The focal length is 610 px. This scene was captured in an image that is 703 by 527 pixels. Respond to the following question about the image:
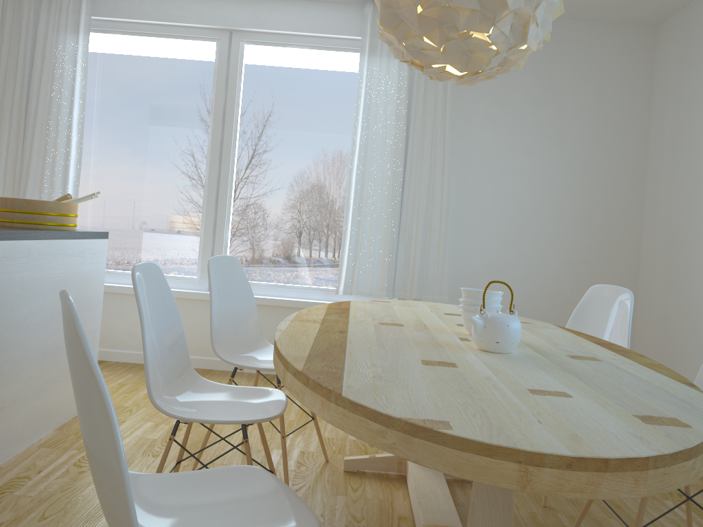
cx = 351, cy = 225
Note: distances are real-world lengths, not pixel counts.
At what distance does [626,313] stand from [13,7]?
447 cm

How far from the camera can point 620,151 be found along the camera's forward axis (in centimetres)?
435

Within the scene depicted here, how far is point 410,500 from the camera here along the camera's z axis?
2.39 m

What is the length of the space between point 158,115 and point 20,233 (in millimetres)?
2177

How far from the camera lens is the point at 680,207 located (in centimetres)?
385

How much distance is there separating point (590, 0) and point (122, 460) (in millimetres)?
4056

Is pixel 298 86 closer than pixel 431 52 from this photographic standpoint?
No

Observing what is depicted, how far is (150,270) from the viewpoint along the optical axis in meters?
2.00

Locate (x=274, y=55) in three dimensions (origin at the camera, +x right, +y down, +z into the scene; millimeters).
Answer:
(-563, -1246, 4472)

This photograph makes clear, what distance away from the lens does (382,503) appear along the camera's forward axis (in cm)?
238

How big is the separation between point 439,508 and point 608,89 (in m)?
3.32

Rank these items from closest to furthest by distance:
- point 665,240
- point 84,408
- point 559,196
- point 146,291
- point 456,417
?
point 84,408 → point 456,417 → point 146,291 → point 665,240 → point 559,196

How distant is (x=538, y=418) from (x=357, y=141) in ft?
11.0

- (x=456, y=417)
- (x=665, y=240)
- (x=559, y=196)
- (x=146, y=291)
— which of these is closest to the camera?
(x=456, y=417)

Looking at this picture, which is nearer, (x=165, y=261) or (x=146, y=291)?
(x=146, y=291)

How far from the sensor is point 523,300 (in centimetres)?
433

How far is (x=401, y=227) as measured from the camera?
4258mm

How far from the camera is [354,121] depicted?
435 centimetres

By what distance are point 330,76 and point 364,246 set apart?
129 centimetres

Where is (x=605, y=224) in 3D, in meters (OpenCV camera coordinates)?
(1.82, -0.01, 4.34)

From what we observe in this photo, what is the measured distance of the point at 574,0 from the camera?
4017 mm

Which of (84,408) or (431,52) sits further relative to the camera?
(431,52)

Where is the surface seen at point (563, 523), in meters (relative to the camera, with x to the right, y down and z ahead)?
(0.81, 1.15, 2.33)
